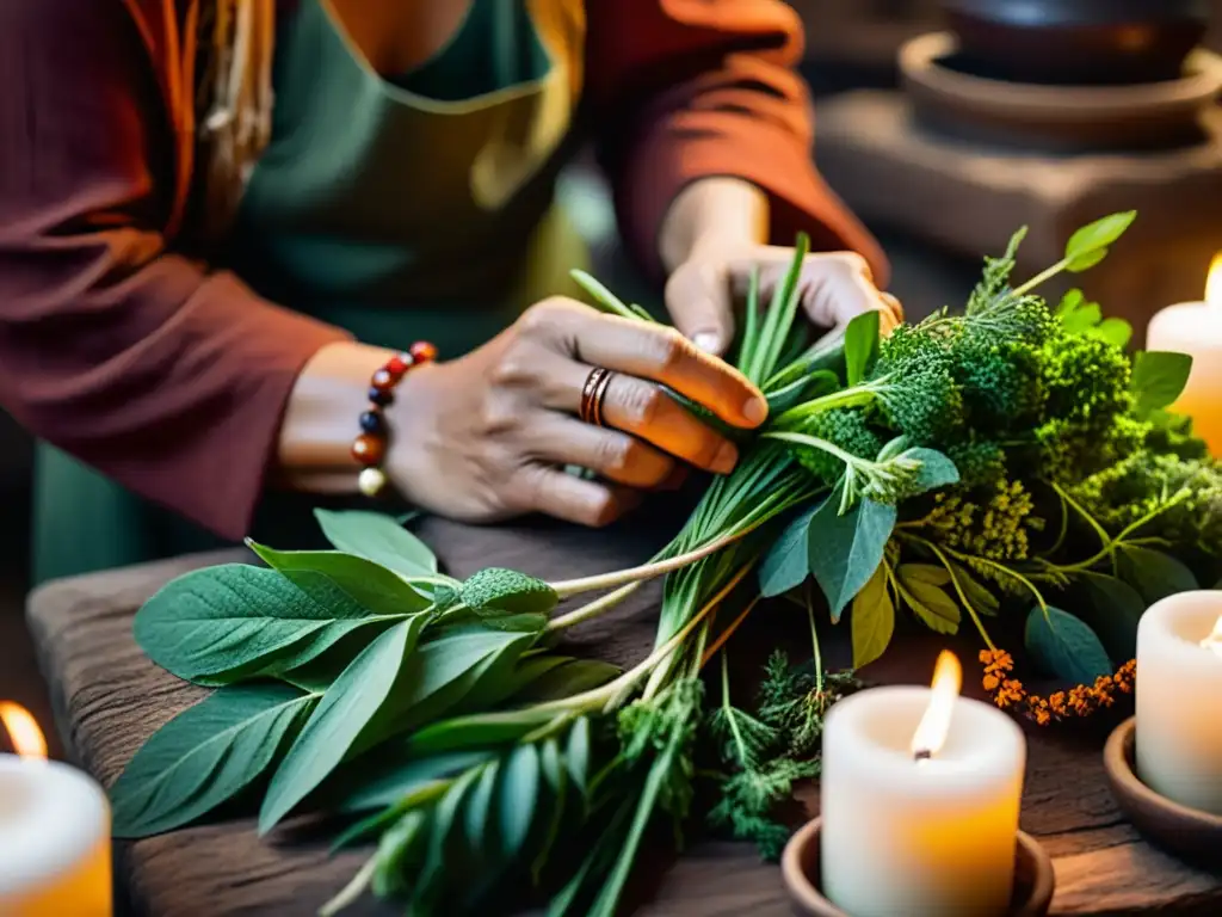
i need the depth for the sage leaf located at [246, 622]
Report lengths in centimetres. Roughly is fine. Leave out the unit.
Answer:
85
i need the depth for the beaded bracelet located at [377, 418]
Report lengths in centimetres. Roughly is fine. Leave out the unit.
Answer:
101
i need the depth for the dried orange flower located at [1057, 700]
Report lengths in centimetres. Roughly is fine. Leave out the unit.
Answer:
85
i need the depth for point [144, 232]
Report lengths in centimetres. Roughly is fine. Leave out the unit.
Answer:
105
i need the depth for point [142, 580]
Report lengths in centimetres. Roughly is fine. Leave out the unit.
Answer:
97
